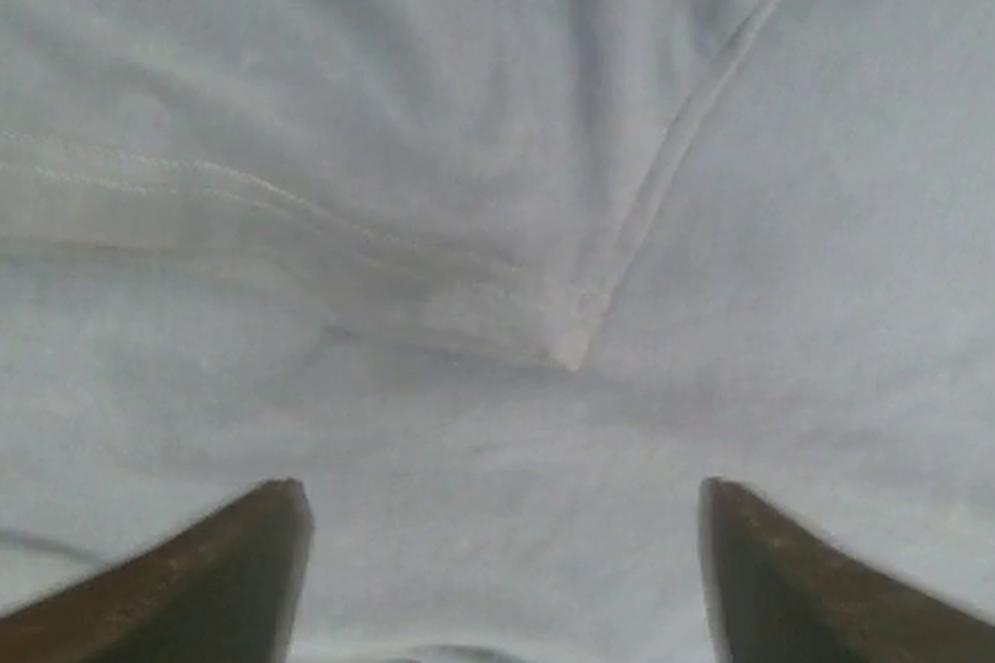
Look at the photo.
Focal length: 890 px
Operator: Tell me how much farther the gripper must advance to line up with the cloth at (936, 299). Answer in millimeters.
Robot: 87 mm.
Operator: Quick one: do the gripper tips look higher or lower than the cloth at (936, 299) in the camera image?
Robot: Lower.
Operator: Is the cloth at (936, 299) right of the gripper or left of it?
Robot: Right.
